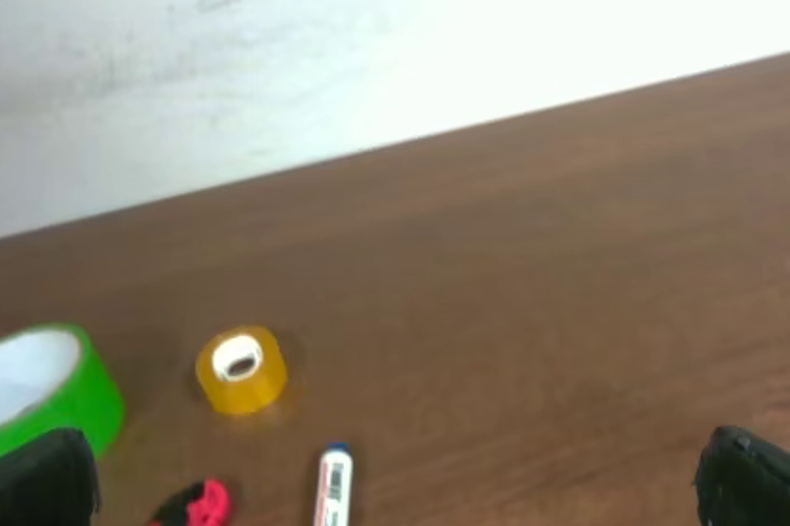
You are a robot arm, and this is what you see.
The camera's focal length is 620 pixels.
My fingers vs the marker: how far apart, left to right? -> 3.2 cm to the left
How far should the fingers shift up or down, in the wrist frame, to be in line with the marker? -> 15.8 cm down
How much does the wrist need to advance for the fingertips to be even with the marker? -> 12.8 cm
